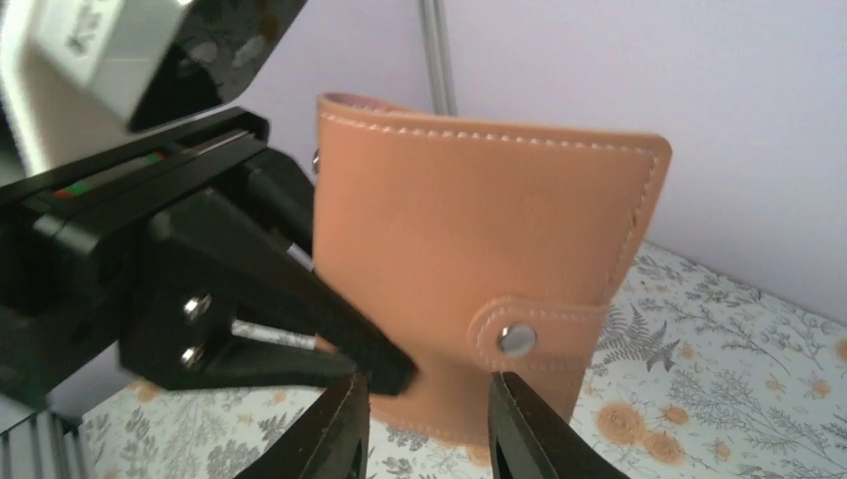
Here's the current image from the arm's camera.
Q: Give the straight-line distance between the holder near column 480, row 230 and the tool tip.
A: 3.9 centimetres
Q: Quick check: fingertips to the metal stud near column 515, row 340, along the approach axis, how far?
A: 1.6 centimetres
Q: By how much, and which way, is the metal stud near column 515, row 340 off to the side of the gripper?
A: right by 2.0 centimetres
